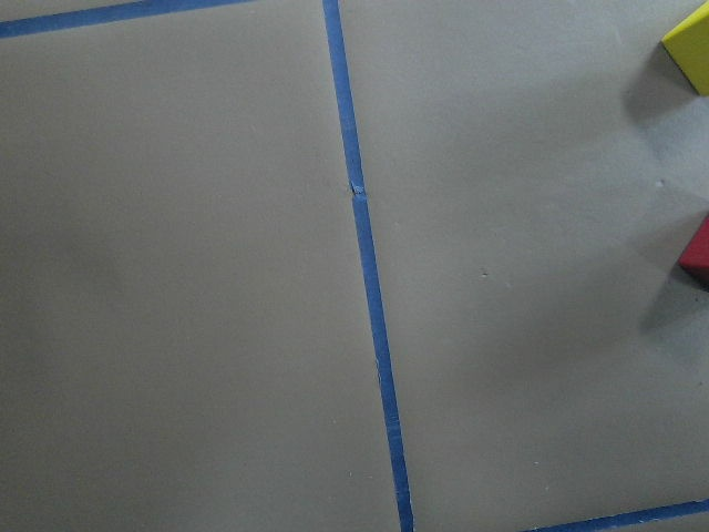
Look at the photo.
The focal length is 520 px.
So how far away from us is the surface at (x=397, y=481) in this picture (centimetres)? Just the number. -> 36.6
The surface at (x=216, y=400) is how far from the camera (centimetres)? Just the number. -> 35.6
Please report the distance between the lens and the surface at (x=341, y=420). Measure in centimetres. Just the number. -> 36.0
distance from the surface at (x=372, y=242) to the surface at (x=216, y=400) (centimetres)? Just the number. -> 15.3
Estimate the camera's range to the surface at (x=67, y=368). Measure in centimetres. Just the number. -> 35.0
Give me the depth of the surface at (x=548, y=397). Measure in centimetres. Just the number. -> 36.4
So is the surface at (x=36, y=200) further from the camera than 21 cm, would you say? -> Yes.
